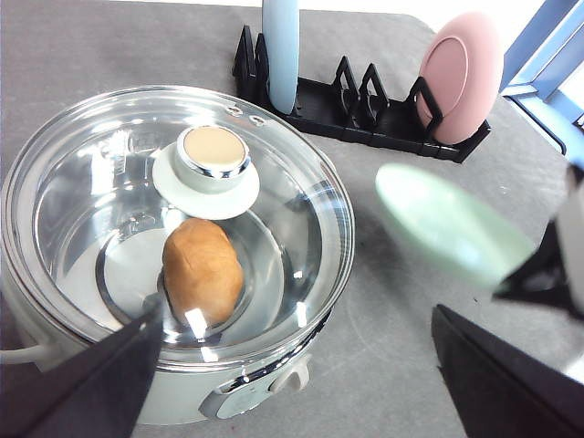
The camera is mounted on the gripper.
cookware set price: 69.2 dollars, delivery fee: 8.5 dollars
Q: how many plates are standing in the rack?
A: there are two plates in the rack.
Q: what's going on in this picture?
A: a pot with a clear lid and a brown potato-like item sits on a grey surface, with a dark rack of plates behind it and a blurry dark gripper holding a pale green plate on the right.
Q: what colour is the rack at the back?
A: the rack is black.
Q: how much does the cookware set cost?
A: 69.2 dollars
Q: Checking: how far is pixel column 517, row 322 from the orange-brown potato at column 203, row 271? Measure in centimetres. Leave out the unit.
A: 44
